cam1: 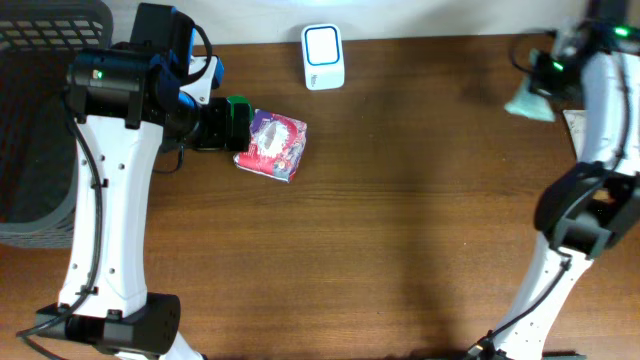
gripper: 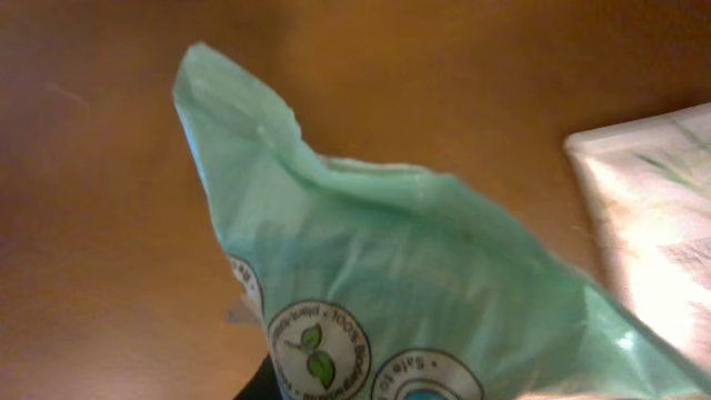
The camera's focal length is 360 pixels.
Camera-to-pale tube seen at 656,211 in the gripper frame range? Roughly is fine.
about 8 in

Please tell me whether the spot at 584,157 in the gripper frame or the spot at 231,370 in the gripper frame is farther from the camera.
the spot at 231,370 in the gripper frame

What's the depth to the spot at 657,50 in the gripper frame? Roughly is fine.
about 8 in

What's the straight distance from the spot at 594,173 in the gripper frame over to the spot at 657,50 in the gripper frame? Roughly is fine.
about 3 in

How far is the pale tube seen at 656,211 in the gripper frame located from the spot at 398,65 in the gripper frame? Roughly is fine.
about 7 in

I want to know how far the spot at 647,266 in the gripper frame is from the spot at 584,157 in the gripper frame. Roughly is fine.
about 3 in

